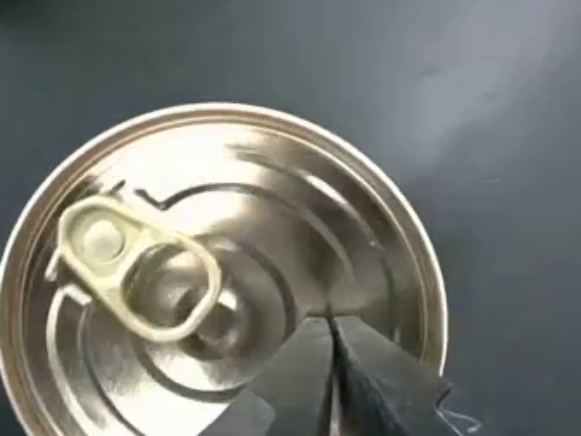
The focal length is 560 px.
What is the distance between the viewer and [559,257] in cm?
19.3

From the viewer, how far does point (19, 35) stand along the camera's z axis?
0.181 metres

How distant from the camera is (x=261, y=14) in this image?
0.598 feet

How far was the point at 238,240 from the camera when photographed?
0.172 meters

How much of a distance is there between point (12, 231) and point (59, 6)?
76 millimetres

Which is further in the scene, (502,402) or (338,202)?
(502,402)

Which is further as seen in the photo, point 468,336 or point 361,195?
point 468,336

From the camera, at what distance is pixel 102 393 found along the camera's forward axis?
0.569 ft

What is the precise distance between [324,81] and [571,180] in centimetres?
9.0

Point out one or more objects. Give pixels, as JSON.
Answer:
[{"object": "pull ring", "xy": [140, 264]}]

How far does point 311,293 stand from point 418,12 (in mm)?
97

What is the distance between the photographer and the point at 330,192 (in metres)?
0.168

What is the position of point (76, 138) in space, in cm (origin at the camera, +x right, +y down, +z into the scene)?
(-7.1, -2.6, 18.5)

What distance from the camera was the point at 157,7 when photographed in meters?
0.181

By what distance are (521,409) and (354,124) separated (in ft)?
0.387

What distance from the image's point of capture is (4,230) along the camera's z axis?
0.187 metres

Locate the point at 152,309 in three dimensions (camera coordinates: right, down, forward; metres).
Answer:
(-0.043, 0.028, 0.171)
